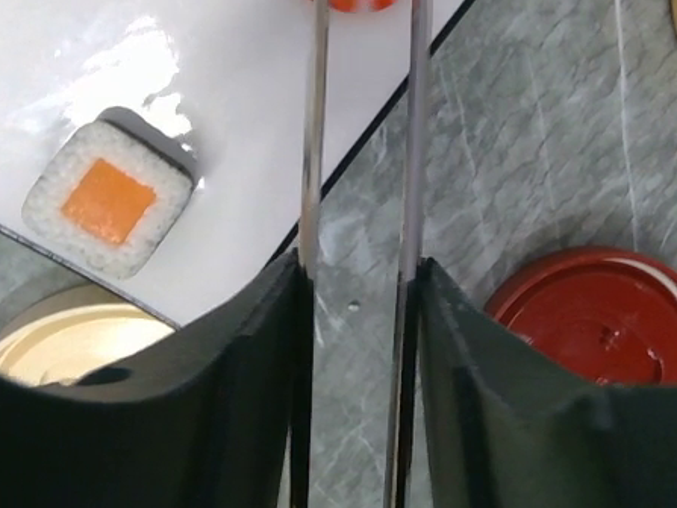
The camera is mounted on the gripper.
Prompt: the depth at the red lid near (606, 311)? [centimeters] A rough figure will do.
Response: 27 cm.

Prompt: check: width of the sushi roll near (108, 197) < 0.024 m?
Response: No.

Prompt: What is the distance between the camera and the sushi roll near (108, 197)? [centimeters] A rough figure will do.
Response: 18 cm.

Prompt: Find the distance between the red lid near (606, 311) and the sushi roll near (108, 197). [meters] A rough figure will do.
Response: 0.22 m.

